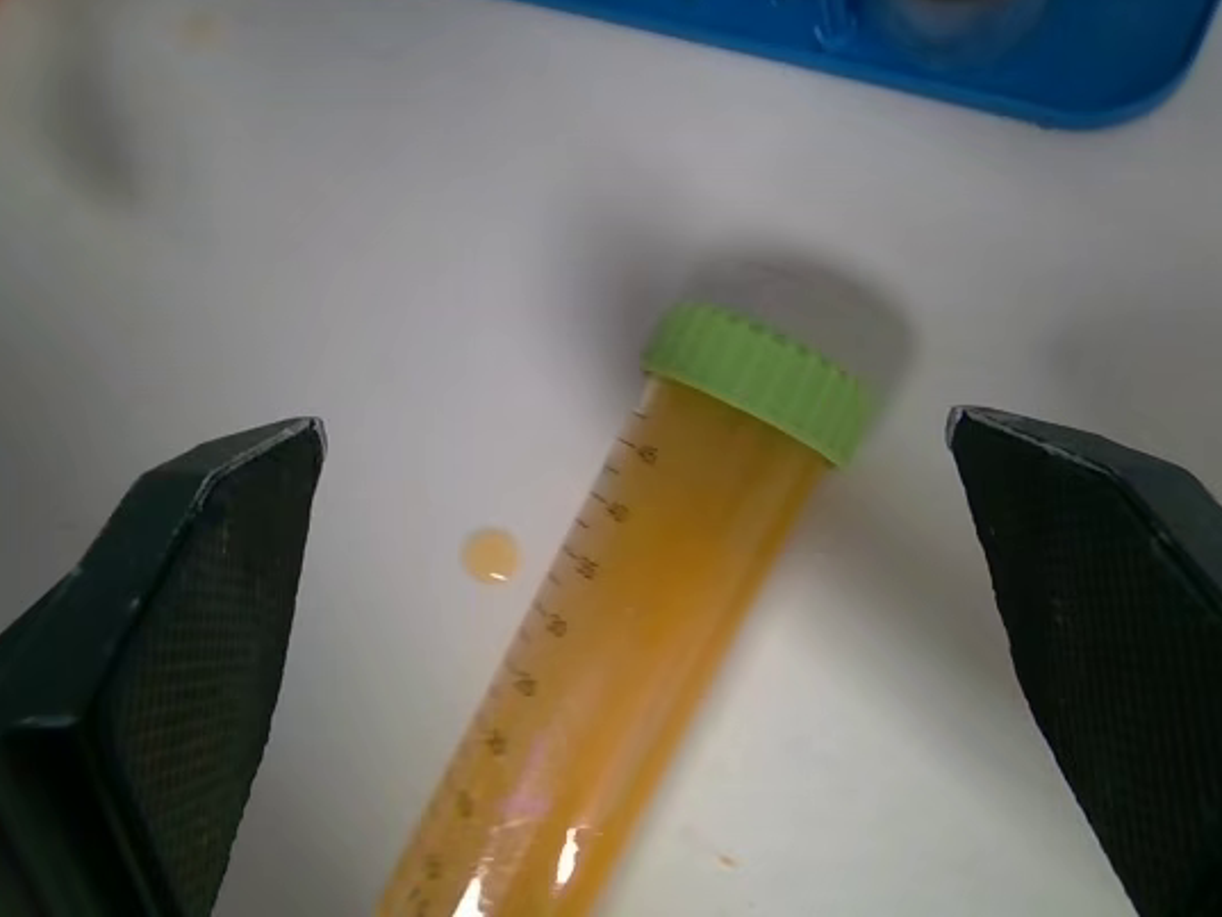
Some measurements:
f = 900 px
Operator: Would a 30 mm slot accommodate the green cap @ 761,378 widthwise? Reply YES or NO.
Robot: YES
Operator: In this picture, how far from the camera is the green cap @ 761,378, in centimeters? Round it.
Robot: Around 13 cm.
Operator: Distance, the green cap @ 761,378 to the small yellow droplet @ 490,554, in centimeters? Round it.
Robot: My estimate is 7 cm.
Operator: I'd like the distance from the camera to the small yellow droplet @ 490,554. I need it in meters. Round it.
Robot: It's 0.17 m away.
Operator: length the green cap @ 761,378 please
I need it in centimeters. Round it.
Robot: Around 4 cm long.
